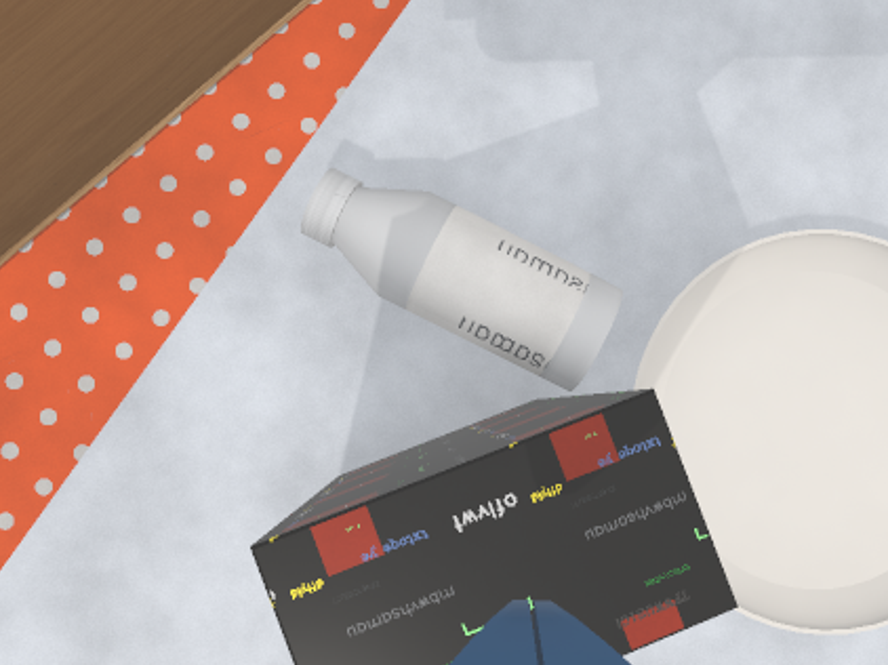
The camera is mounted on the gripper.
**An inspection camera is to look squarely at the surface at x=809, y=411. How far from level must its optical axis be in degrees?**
90 deg.

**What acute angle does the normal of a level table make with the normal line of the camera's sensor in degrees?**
5 deg.

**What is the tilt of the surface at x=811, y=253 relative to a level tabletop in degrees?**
35 deg.

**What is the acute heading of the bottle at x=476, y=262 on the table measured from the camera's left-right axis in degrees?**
26 deg.

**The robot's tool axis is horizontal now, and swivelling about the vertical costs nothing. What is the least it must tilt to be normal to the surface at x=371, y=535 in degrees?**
90 deg.

